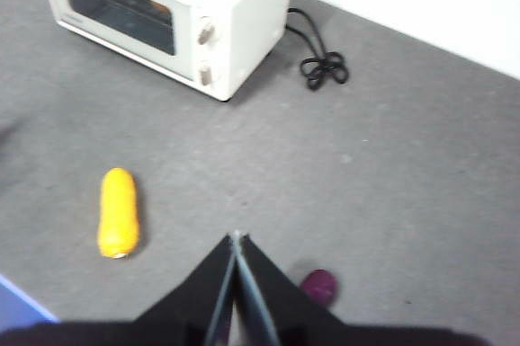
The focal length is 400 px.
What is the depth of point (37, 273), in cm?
50.1
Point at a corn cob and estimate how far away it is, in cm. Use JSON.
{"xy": [117, 211], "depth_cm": 51.9}
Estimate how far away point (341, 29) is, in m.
0.83
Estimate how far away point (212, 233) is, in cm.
55.1
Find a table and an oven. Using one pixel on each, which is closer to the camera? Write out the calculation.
Table: at (394, 168), depth: about 63.7 cm
Oven: at (240, 5), depth: about 53.7 cm
Depths: 53.7 < 63.7
Closer: oven
